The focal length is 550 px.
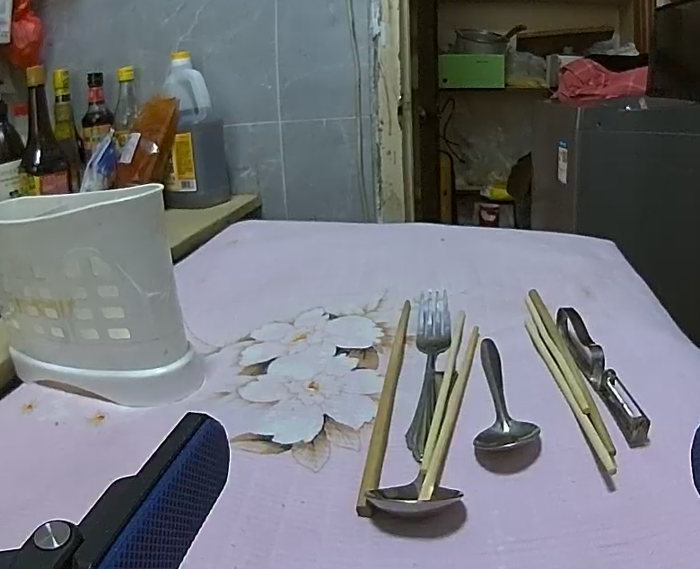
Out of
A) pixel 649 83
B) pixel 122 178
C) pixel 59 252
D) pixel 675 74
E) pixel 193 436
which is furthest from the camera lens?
pixel 649 83

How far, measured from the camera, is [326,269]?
0.54 m

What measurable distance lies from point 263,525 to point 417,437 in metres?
0.10

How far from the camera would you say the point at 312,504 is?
0.24 meters

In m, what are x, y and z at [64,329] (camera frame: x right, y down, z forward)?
(-0.194, 0.031, 0.335)

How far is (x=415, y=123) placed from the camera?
96.5 centimetres

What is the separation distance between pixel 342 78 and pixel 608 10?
1.55 metres

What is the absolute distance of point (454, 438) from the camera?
28.3 cm

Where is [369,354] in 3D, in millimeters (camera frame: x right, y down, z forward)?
(13, 48, 383)

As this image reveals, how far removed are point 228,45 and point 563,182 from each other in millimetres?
840

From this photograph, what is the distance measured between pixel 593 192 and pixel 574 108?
0.653 ft

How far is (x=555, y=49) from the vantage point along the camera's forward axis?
6.074ft

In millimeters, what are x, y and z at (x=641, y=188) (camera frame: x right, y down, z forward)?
(664, -220, 1130)

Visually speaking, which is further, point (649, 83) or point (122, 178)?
point (649, 83)

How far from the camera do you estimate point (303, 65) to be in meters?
0.85

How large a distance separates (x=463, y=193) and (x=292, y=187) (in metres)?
1.25

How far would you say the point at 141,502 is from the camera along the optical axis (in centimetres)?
8.3

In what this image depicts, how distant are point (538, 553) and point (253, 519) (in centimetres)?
12.7

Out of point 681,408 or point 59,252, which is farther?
point 59,252

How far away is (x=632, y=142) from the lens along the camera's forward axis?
109.7 centimetres

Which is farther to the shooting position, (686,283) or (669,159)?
(686,283)

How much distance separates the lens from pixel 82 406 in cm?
33.8

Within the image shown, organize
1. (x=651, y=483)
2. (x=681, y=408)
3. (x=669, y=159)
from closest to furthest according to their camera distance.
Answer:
1. (x=651, y=483)
2. (x=681, y=408)
3. (x=669, y=159)
